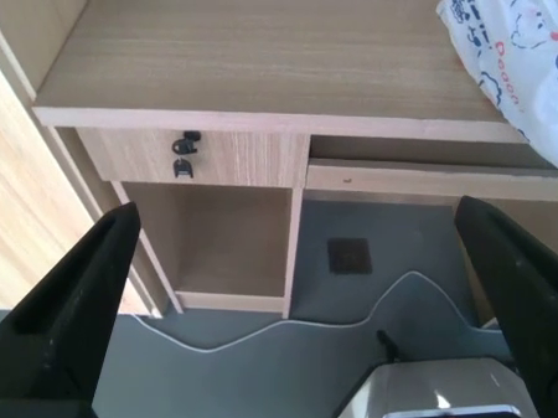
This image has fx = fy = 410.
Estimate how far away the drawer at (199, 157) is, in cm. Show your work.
Physical size ≈ 26.8 cm
Opposite edges: (90, 154), (307, 161)
Size in the image = √((307 - 90)² + (161 - 154)²) = 217 px
Distance from the camera = focal length · physical size / size in the image = 410 · 26.8 / 217 = 50.6 cm
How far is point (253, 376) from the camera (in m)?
0.920
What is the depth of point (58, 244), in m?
0.675
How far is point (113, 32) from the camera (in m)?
0.502
